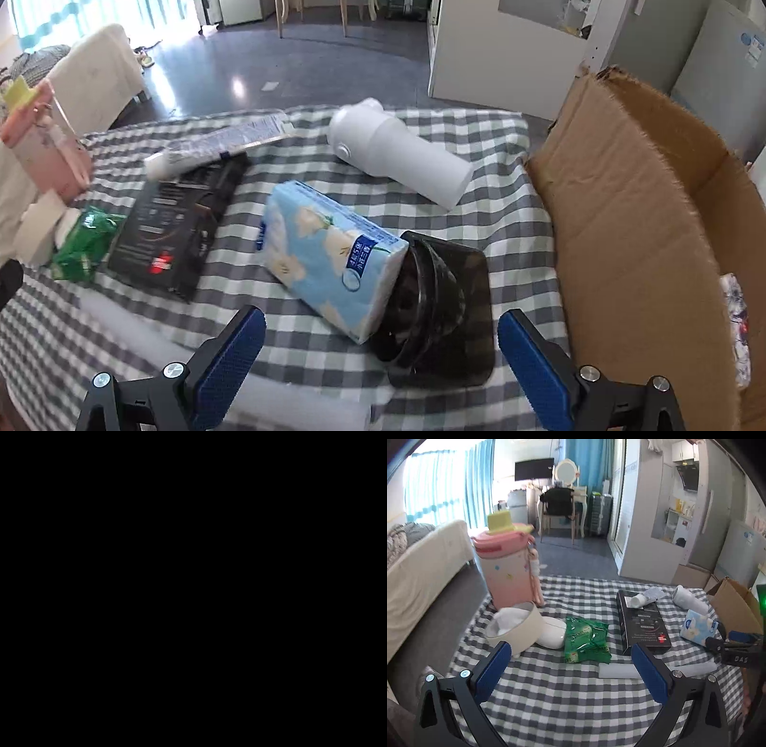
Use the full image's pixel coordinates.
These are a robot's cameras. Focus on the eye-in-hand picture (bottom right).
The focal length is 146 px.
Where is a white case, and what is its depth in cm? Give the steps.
Pixel: (553, 633)
Edges: (548, 648), (555, 618)
Size in pixels = sqrt((555 - 548)^2 + (648 - 618)^2) = 31 px
Physical size ≈ 4.5 cm
Distance = focal length * physical size / size in pixels = 146 * 4.5 / 31 = 21.2 cm
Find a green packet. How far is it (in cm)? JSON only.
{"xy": [586, 642], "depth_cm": 17.9}
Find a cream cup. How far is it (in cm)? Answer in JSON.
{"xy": [517, 628], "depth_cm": 15.4}
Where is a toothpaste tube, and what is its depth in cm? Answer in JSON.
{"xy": [645, 598], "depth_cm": 22.3}
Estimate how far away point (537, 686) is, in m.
0.157
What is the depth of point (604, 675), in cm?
16.8
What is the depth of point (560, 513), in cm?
157.5
